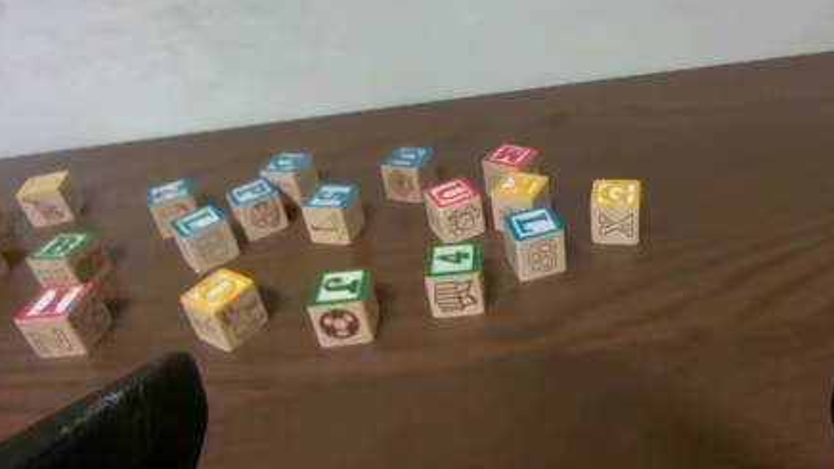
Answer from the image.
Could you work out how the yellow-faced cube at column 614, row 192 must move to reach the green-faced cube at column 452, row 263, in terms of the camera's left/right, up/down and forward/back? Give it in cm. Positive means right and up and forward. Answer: [-9.9, -3.9, -4.5]
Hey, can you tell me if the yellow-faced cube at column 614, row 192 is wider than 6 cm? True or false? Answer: False.
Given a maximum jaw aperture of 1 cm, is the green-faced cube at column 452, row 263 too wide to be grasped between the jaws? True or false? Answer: True.
